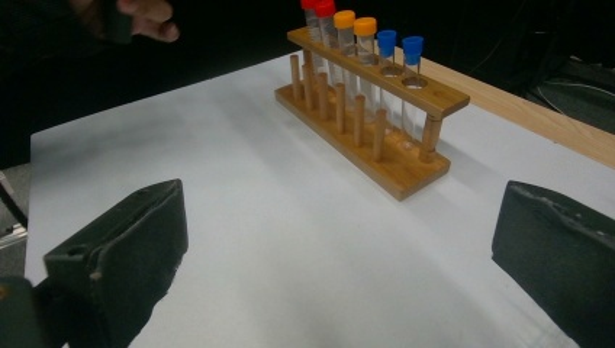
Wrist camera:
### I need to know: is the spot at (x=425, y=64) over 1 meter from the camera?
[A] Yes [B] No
B

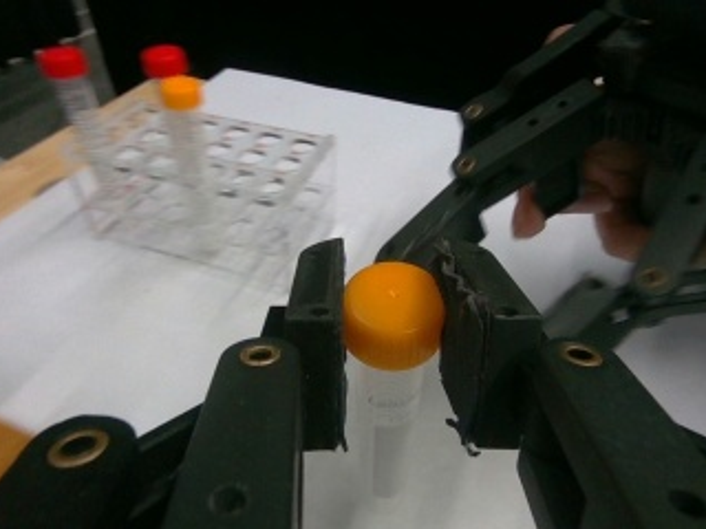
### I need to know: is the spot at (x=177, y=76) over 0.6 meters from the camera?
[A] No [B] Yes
A

